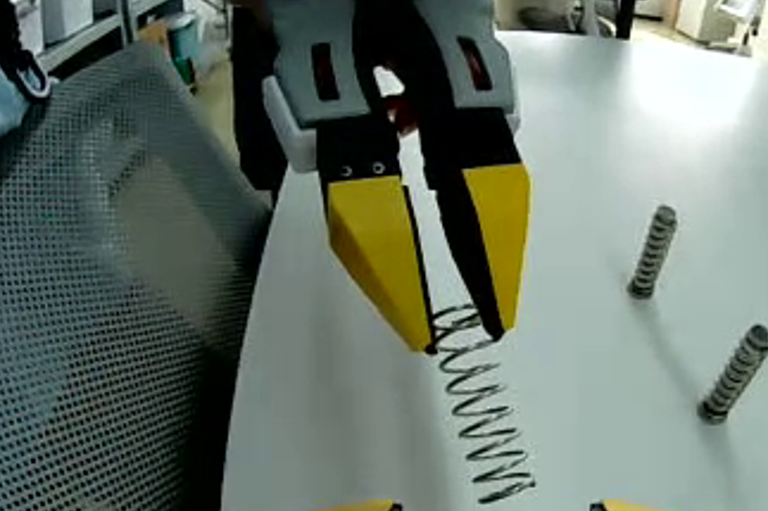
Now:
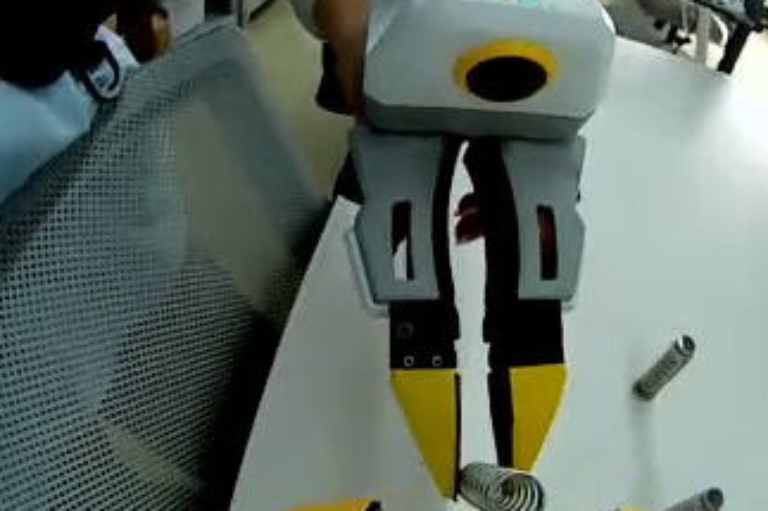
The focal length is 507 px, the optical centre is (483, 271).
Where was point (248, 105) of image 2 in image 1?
[172, 115]
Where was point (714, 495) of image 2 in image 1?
[759, 332]
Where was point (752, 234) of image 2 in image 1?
[693, 149]
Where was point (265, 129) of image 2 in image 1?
[192, 138]
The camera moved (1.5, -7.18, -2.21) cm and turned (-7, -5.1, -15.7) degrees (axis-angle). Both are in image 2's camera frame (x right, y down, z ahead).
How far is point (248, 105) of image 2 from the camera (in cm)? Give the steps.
Same point in image 1: (172, 115)
Lens distortion: too large to triangulate
Estimated depth ≈ 28.7 cm
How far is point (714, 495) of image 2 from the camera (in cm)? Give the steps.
Same point in image 1: (759, 332)
Lens distortion: too large to triangulate
Estimated depth ≈ 21.1 cm
